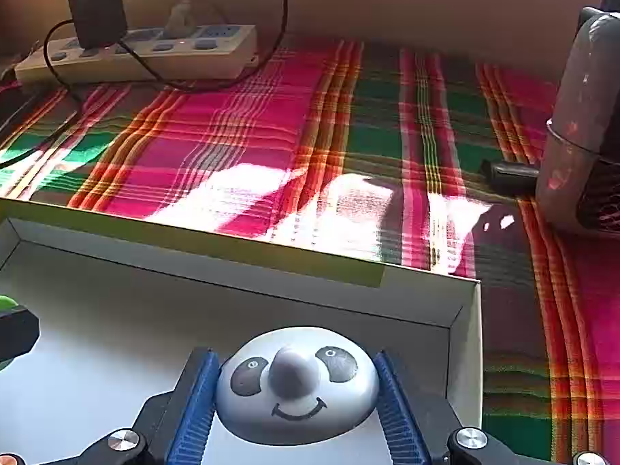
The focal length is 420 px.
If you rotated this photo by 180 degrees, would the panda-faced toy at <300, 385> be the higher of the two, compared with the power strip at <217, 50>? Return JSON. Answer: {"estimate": "yes"}
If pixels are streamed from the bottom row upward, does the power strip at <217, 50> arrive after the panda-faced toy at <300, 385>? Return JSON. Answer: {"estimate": "yes"}
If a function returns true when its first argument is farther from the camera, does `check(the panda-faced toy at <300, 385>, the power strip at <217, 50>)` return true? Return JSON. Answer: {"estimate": "no"}
